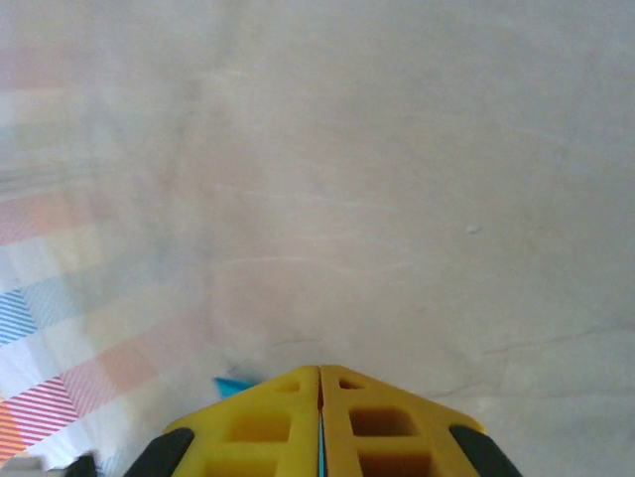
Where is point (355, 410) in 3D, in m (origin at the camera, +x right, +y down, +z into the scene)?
(0.008, 0.031, 0.070)

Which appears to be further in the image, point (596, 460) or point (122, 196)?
point (122, 196)

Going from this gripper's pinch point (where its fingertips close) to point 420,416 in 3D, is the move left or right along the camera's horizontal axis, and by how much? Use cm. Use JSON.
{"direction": "right", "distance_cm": 1.7}

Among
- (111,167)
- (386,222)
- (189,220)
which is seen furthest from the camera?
(111,167)

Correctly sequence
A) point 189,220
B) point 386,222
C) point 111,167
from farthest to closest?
point 111,167 > point 189,220 > point 386,222

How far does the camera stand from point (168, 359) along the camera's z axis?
22.3 cm

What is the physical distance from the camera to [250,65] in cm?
10.3

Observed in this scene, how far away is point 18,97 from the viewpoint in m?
0.272

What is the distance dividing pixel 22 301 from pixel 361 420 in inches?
32.57

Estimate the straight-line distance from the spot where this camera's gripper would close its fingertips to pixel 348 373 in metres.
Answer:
0.012

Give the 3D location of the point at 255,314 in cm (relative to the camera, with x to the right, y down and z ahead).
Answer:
(-2.1, 2.7, 14.0)

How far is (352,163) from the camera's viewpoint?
0.090 meters

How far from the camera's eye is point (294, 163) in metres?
0.103

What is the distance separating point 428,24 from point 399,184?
30 millimetres

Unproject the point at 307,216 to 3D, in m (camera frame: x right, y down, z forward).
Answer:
(-0.002, -0.006, 0.106)

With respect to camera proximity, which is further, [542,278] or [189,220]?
[189,220]

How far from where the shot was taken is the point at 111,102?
0.169 m

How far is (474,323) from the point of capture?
0.081 meters

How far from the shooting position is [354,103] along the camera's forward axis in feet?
0.276

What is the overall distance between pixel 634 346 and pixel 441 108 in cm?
5.1

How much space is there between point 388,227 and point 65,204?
264 mm

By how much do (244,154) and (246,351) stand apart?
0.259 feet

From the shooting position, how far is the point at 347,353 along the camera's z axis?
4.39 inches

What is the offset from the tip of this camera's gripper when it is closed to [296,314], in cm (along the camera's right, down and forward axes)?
(-0.7, -1.2, 3.0)

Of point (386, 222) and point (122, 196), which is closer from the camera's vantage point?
point (386, 222)

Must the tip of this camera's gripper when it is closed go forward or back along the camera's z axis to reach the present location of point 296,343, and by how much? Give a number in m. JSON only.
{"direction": "forward", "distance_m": 0.035}

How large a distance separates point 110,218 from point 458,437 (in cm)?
21.1
